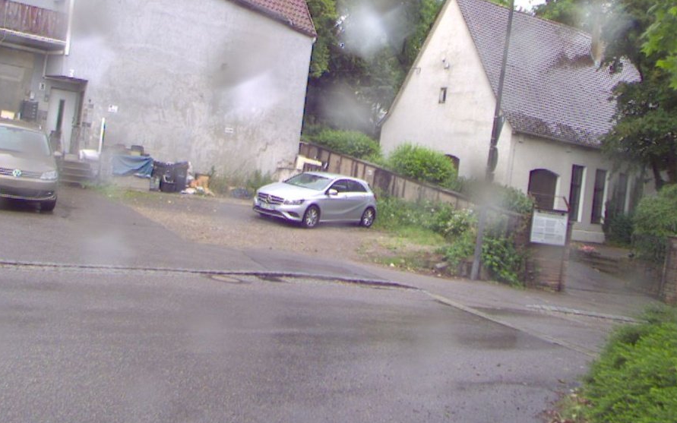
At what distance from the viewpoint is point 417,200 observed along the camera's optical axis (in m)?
23.8

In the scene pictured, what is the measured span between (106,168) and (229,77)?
6.12m

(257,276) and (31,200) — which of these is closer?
(257,276)

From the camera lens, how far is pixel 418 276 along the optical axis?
17056mm

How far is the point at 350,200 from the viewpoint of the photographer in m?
21.4

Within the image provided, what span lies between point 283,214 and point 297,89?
986 cm

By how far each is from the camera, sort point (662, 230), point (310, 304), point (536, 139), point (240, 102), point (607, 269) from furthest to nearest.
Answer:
point (536, 139)
point (240, 102)
point (607, 269)
point (662, 230)
point (310, 304)

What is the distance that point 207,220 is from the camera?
18.5 metres

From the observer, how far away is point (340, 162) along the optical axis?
29462mm

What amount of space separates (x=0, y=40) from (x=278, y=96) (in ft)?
32.3

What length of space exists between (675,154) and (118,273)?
1109 inches

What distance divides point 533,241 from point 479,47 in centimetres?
1522

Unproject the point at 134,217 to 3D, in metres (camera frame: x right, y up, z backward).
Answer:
(-4.59, -0.14, -16.69)

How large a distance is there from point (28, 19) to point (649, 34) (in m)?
20.7

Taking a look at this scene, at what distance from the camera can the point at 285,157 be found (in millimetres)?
28411

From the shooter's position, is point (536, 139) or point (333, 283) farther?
point (536, 139)

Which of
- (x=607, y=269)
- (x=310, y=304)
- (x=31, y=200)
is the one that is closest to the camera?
(x=310, y=304)

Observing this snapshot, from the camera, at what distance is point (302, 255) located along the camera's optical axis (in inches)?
645

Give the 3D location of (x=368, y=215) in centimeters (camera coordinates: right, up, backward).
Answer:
(85, -9, -2219)

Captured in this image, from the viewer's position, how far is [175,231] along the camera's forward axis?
15.7 m

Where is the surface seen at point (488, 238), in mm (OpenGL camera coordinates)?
(3877, -680, -19786)

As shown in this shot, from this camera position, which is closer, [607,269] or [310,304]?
[310,304]

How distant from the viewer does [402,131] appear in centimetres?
3685
